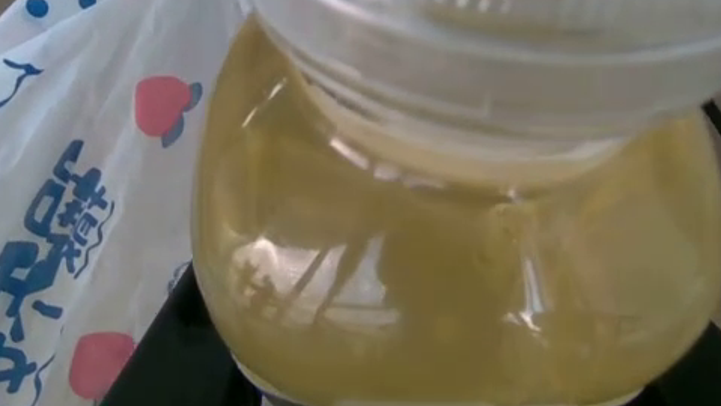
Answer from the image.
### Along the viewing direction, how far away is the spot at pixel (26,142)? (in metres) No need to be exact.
about 0.14 m

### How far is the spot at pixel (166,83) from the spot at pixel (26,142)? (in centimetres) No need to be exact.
about 6 cm

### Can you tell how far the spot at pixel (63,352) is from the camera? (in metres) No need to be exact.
about 0.16 m

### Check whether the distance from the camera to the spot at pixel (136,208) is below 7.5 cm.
no

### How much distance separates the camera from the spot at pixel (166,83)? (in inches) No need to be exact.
about 7 in

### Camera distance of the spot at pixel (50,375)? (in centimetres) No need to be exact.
about 16 cm

